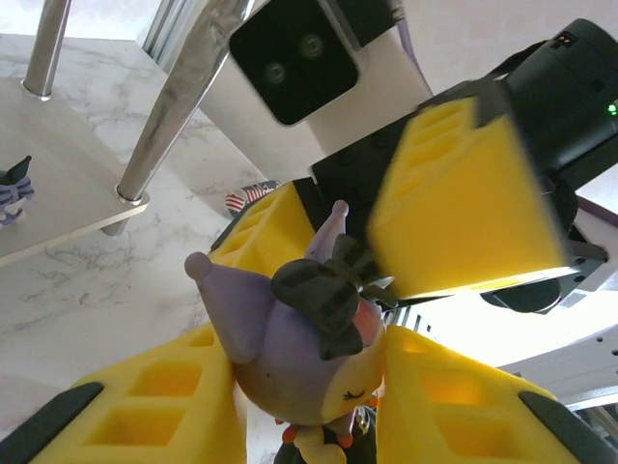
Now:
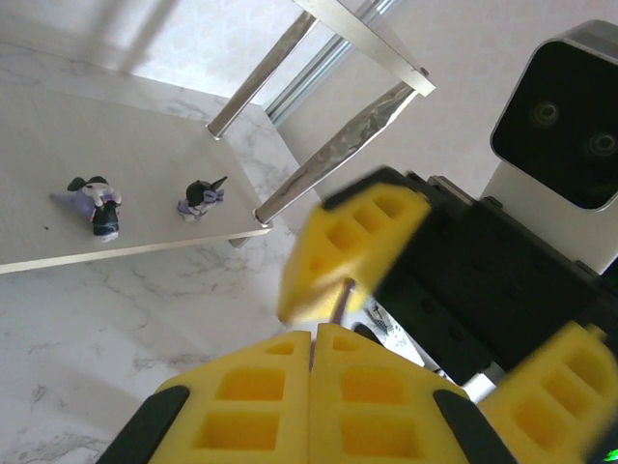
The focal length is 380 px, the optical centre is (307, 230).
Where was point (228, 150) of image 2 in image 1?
[66, 111]
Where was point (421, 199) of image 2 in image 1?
moved
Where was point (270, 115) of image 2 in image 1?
[150, 50]
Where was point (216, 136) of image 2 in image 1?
[42, 96]
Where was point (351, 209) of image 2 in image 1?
moved
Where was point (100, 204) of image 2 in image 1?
out of view
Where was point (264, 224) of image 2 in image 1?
[134, 201]
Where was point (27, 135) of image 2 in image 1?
out of view
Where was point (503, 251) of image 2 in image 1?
moved
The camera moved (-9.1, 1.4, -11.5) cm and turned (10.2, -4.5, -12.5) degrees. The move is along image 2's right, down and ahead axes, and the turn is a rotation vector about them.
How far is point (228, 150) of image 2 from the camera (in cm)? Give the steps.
Match in image 1: (66, 111)
Lens distortion: small
Corrected for the turn = (66, 111) rotated by (-10.2, 4.5, 12.5) degrees = (137, 144)
Shift in x = 137 - 228 = -91 px
Pixels from centre = 137 - 307 = -170 px
Depth = (focal length × move right - pixels from centre × move ahead) / shift = (380 × (-9.1) - (-170) × (-11.5)) / (-91) = (-3458 - 1955) / (-91) = -5413 / (-91) = 59.5 cm
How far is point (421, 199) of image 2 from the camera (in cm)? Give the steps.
Match in image 1: it moved, so can't triangulate
Depth ≈ 14.0 cm
